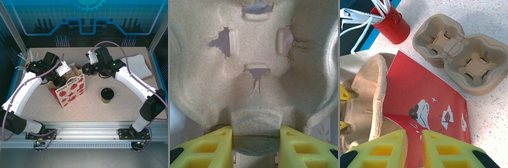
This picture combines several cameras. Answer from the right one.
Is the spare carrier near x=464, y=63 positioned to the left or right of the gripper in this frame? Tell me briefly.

For the spare carrier near x=464, y=63, it's right.

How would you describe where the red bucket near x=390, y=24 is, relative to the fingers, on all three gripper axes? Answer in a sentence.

That's 2.7 inches to the left, 2.1 inches up and 15.7 inches forward.

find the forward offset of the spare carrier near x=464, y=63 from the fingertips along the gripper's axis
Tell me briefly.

Roughly 8.8 inches ahead of the tips.

